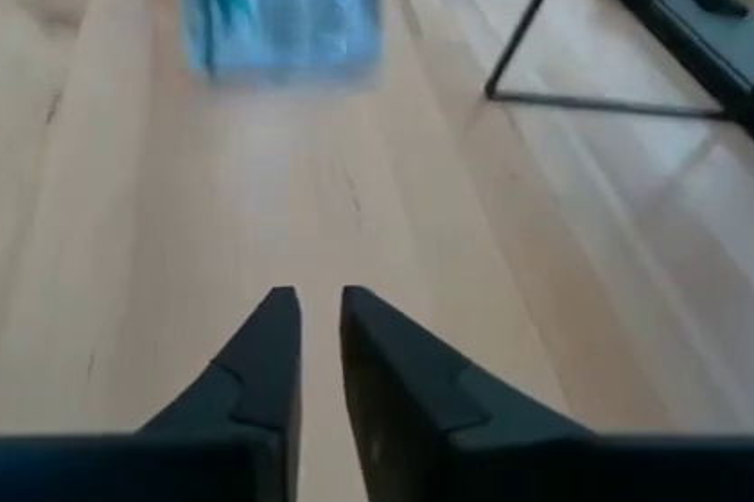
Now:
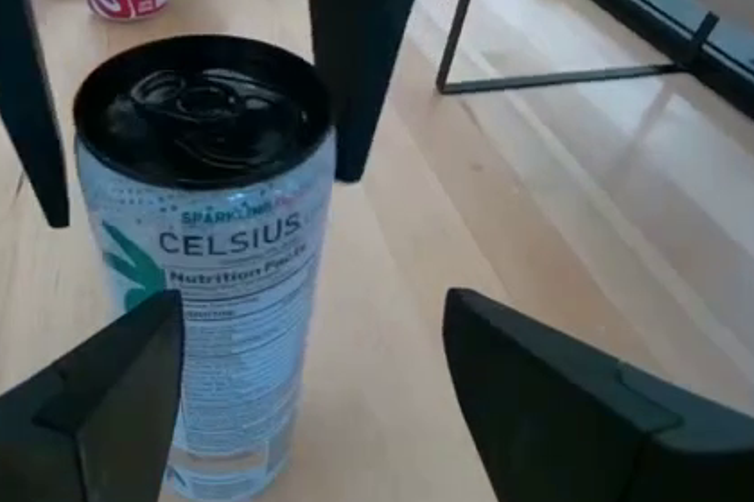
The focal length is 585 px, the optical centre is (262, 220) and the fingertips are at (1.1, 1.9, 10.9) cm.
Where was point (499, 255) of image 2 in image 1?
[523, 269]
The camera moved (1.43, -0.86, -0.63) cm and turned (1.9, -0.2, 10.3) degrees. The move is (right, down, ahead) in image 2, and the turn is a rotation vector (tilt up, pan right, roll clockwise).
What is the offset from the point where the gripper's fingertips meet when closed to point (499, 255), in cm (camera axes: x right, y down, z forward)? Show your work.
Match in image 1: (523, 269)
Lens distortion: small
Corrected for the turn = (523, 269) rotated by (-1.9, 0.2, -10.3) degrees = (532, 241)
Parallax in x = 532 - 499 = 33 px
Pixels from centre = 532 - 262 = 270 px
Depth = (focal length × move right - pixels from centre × move ahead) / parallax = (585 × 1.43 - 270 × (-0.63)) / 33 = (836.55 - (-170.1)) / 33 = 1006.65 / 33 = 30.5 cm
Right of the camera = (x - centre x) × depth / focal length = (499 - 262) × 30.5 / 585 = 12.4 cm
Down from the camera = (y - centre y) × depth / focal length = (255 - 220) × 30.5 / 585 = 1.8 cm
From the fingertips = (right, down, depth) - fingertips = (12.4, 1.8, 30.5) - (1.1, 1.9, 10.9) = (11.3, -0.1, 19.6) cm
Between the fingers? no
